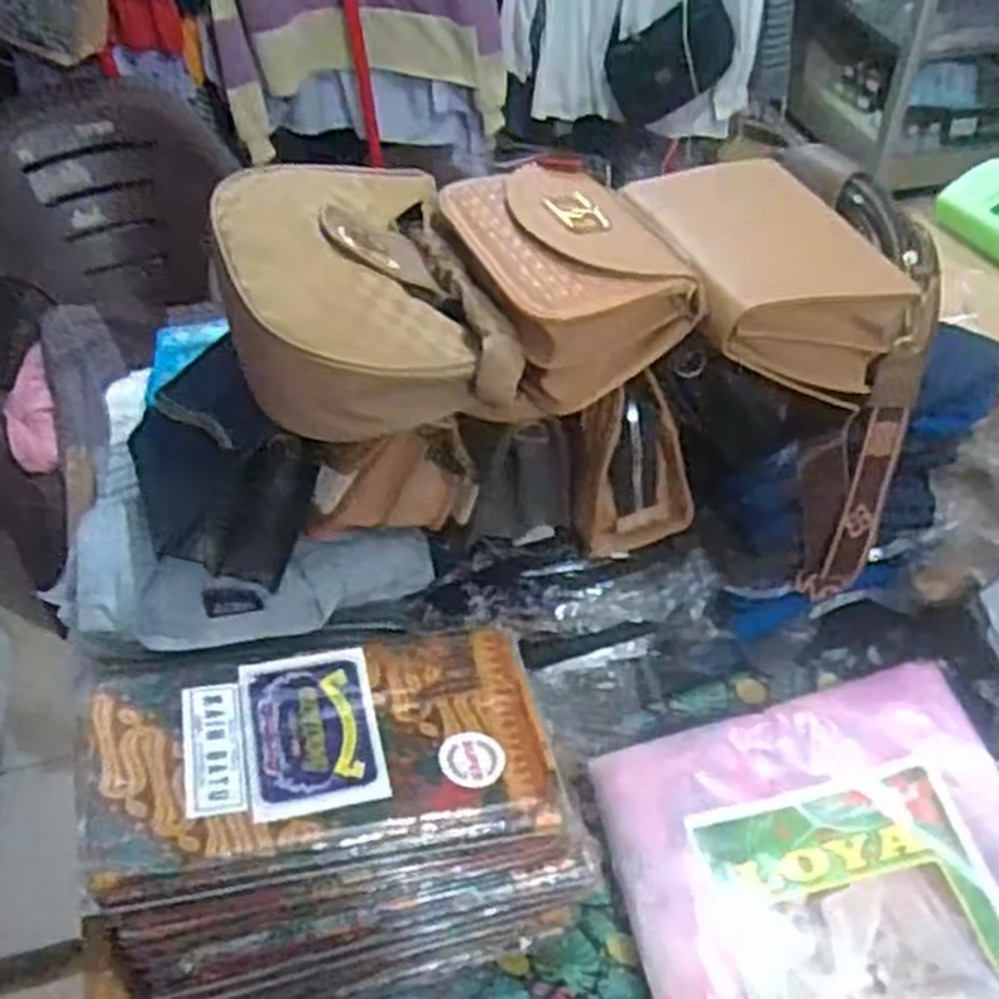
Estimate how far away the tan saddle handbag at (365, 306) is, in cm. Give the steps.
Endpoints: (230, 328), (514, 328)
True size ~ 19.7 cm
Size in pixels = 514 - 230 = 284 px
Focal length ~ 1000 px
Distance from the camera = focal length * true size / size in pixels = 1000 * 19.7 / 284 = 69.4 cm
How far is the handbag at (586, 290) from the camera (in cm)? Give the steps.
Endpoints: (472, 178), (583, 410)
True size ~ 18.1 cm
Size in pixels = sqrt((583 - 472)**2 + (410 - 178)**2) = 257 px
Distance from the camera = focal length * true size / size in pixels = 1000 * 18.1 / 257 = 70.4 cm
